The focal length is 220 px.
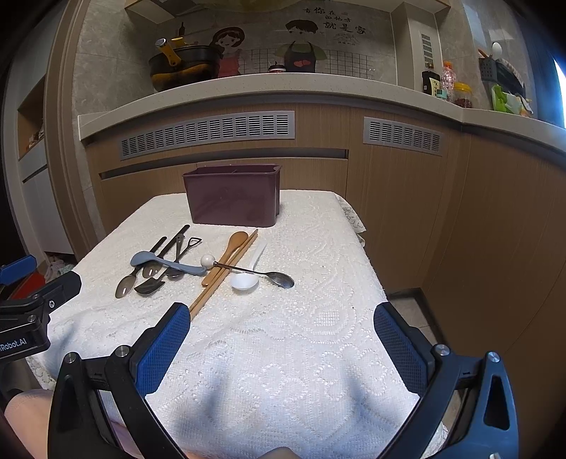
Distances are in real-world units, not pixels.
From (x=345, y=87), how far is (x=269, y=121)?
22.4 centimetres

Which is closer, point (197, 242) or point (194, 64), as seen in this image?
point (197, 242)

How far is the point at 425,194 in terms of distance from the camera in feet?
1.943

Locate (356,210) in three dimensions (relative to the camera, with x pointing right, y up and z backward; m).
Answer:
(0.228, 0.091, -0.636)

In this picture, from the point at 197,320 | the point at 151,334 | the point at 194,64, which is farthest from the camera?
the point at 194,64

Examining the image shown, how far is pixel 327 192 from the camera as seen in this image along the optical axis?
589mm

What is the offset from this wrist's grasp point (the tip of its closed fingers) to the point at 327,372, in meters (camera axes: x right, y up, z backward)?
(0.039, -0.081, -0.036)

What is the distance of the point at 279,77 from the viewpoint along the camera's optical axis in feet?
1.432

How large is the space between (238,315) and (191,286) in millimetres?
87

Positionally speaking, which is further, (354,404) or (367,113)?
(367,113)

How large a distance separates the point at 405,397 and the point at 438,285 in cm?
74.1

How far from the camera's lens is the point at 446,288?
2.035ft

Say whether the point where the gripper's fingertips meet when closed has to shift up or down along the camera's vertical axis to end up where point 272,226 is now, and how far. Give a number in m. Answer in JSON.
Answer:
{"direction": "up", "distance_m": 0.063}

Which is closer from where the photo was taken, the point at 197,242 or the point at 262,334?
the point at 262,334

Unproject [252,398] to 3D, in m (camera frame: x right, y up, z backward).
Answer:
(-0.024, -0.131, -0.144)

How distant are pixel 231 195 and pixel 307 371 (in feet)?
1.022

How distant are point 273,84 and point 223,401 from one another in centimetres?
61.1

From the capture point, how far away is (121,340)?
0.574 feet

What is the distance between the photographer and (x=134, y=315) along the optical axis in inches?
8.32

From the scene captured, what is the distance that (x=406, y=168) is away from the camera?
1.834 feet

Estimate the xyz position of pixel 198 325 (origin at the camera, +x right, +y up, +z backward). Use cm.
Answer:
(-9.0, -9.3, -21.0)

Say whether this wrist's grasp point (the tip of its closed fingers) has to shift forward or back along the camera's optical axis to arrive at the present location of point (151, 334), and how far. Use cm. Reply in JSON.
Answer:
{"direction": "back", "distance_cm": 5.4}

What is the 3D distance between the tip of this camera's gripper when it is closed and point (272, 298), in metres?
0.126

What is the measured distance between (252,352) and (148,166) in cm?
66.9

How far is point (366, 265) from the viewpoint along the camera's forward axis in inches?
11.82

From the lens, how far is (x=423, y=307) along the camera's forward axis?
0.766 metres

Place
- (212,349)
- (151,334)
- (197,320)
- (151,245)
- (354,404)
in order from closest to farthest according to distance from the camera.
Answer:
(151,334), (354,404), (212,349), (197,320), (151,245)
